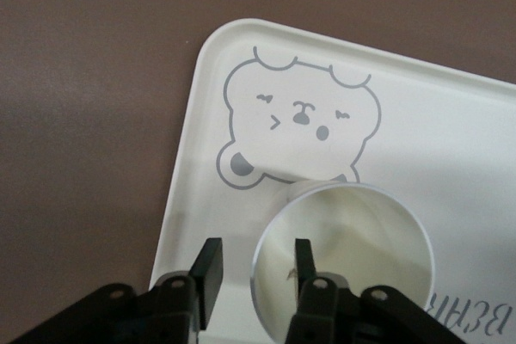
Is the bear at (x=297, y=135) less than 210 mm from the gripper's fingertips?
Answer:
Yes
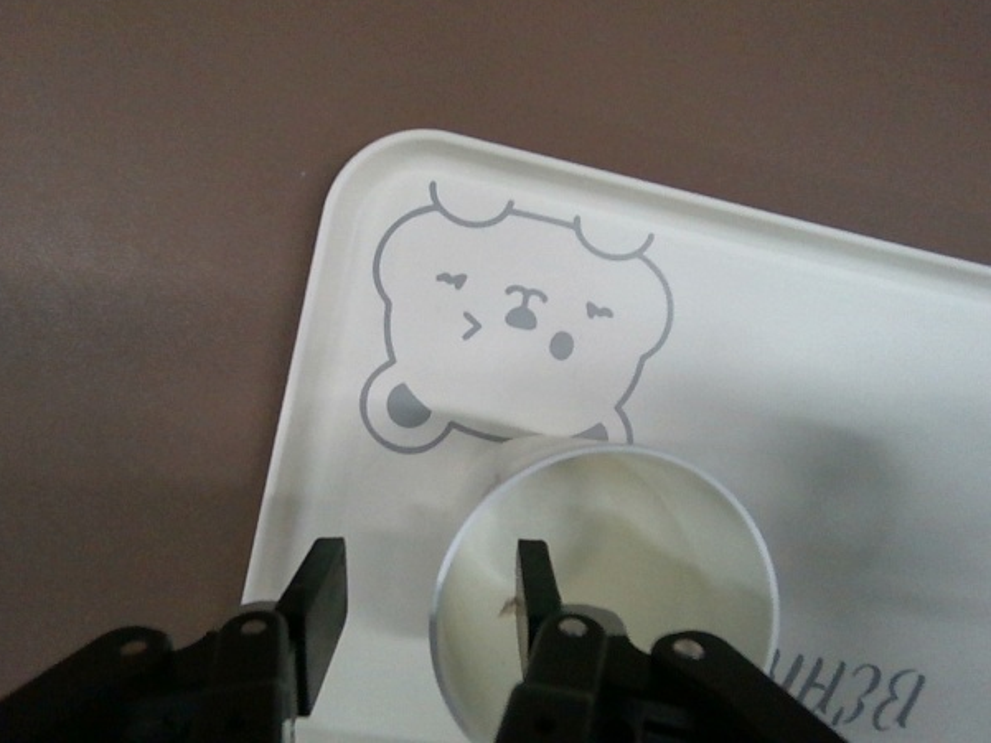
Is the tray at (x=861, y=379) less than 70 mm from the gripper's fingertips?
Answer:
No
